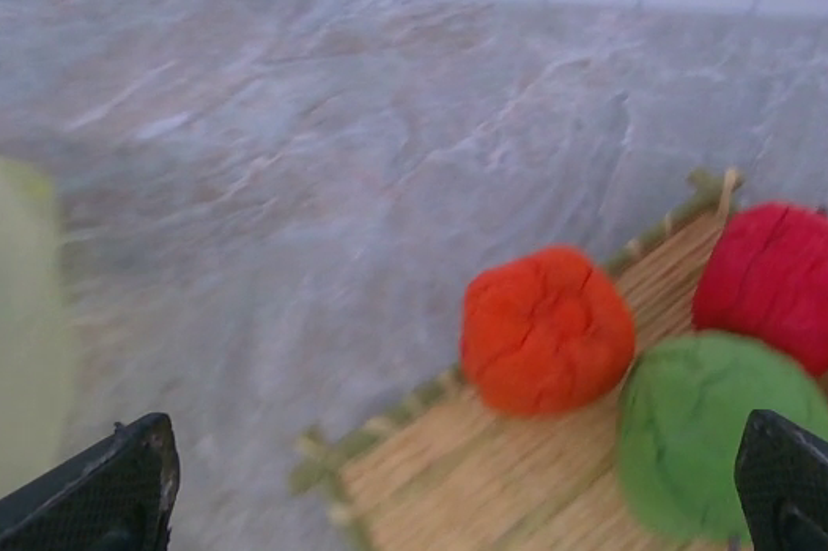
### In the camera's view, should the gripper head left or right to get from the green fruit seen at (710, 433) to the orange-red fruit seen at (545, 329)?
left

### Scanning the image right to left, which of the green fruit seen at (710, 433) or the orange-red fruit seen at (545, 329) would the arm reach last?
the orange-red fruit

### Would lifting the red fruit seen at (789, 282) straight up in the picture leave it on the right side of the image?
yes

